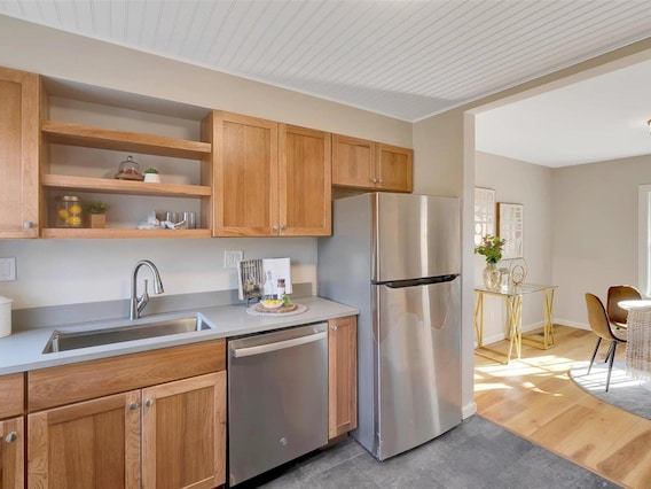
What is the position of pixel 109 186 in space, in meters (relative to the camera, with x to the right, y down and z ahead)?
(-1.08, -0.29, 1.69)

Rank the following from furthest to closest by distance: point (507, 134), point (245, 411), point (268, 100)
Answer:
point (507, 134) > point (268, 100) > point (245, 411)

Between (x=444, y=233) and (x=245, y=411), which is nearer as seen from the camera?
(x=245, y=411)

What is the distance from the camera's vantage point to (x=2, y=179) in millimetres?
1497

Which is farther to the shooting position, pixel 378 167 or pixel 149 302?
pixel 378 167

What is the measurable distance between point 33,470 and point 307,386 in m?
1.20

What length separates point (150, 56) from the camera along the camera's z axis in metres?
1.83

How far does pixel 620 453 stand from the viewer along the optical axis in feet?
6.51

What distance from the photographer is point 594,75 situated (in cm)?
180

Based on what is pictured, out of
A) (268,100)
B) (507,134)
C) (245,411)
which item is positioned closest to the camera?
(245,411)

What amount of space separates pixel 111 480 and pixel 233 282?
45.3 inches

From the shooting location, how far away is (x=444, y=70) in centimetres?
195

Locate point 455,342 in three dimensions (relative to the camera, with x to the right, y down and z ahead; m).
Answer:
(0.93, 0.70, 2.28)

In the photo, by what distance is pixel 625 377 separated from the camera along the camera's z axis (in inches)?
120

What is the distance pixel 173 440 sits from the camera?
62.4 inches

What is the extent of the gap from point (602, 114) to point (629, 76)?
0.77 metres

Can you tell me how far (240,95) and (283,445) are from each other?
211 centimetres

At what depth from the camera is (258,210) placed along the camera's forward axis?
6.72 ft

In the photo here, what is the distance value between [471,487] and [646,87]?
2.83 m

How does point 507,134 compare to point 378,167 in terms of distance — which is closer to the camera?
point 378,167

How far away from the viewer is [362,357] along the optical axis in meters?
2.09

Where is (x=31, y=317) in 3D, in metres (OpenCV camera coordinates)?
(-1.51, 0.37, 1.75)

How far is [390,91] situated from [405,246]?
3.63 feet
